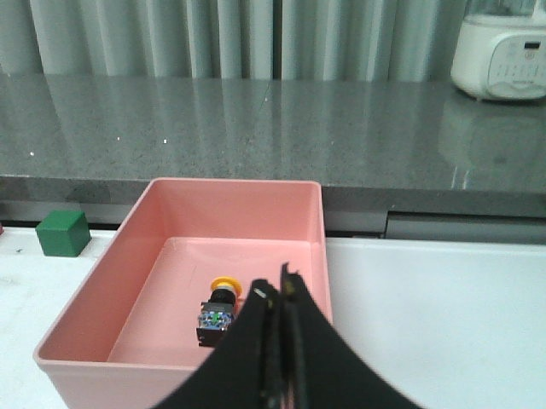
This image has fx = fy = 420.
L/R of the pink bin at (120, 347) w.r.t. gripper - left
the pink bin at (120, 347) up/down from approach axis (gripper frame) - 24.5 centimetres down
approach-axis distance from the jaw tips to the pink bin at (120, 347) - 27.2 centimetres
